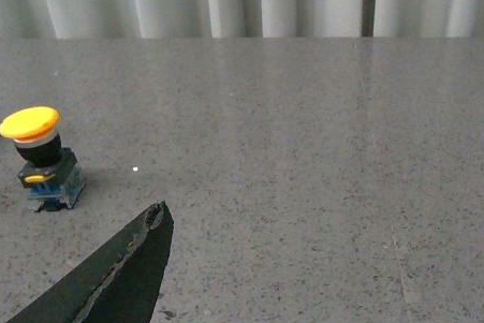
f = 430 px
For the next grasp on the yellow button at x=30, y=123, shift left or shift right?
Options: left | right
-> left
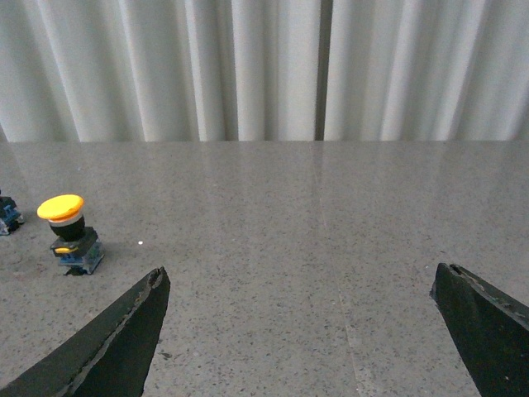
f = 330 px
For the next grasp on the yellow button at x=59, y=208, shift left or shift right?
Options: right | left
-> left
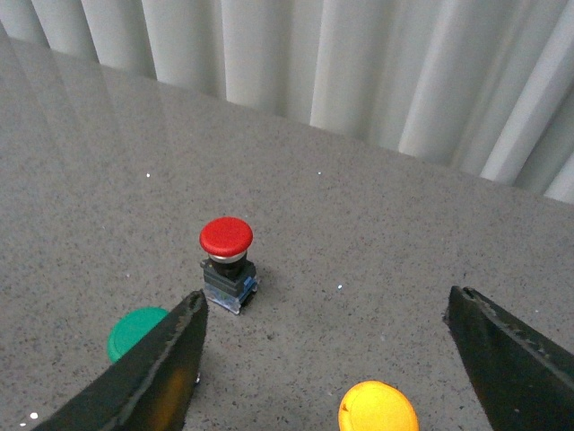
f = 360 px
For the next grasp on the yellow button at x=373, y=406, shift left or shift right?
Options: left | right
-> right
